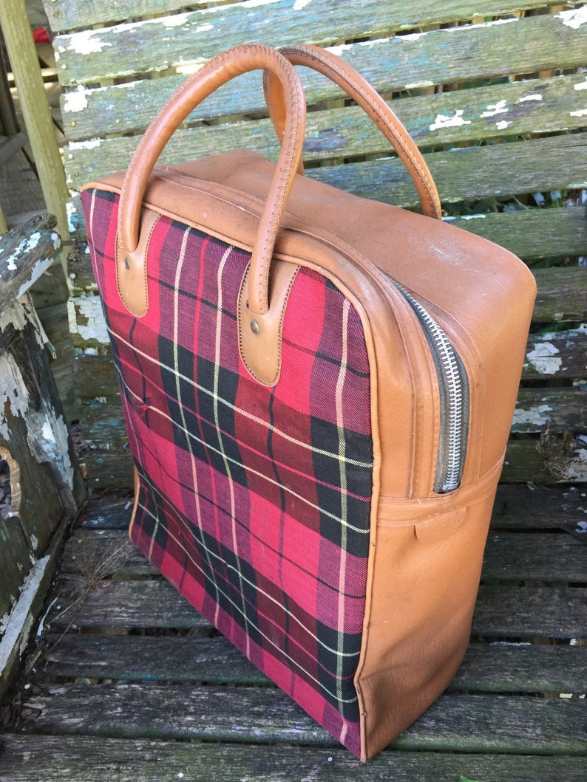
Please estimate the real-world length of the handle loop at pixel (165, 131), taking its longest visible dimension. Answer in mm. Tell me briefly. Estimated 191mm.
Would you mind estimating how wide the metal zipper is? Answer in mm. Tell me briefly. Best guess: 16mm.
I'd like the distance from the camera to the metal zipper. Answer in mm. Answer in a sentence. Its depth is about 565mm.
